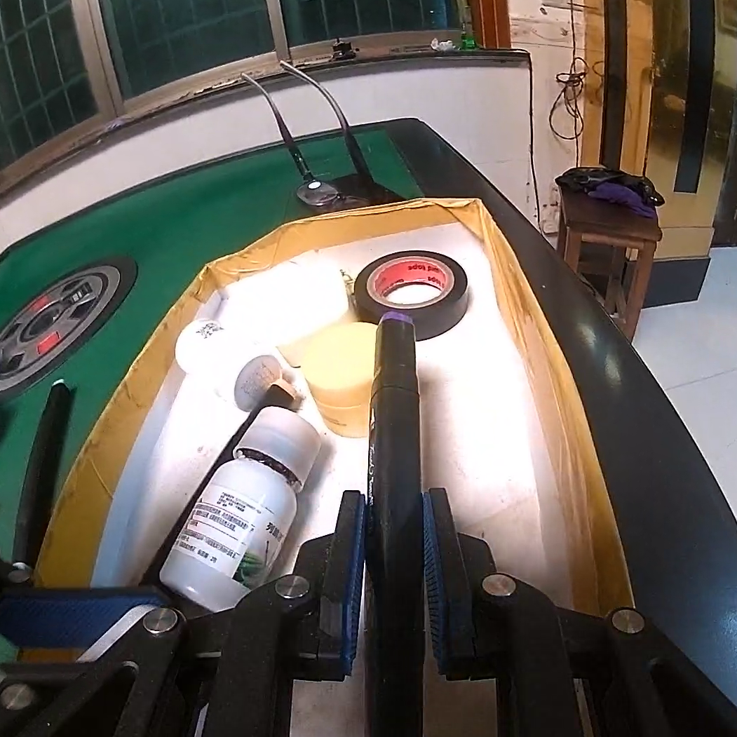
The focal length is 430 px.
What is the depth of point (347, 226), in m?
0.248
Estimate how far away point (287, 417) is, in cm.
16.5
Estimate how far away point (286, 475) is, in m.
0.153
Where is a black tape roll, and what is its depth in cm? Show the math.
Location: (409, 267)
Opposite edges: (353, 295), (467, 295)
Apparent size = 467 − 353 = 114 px
Physical size ≈ 6.0 cm
Depth = focal length × physical size ÷ apparent size = 430 × 6.0 ÷ 114 = 22.6 cm
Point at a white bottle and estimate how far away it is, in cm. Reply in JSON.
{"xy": [226, 549], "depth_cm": 12.6}
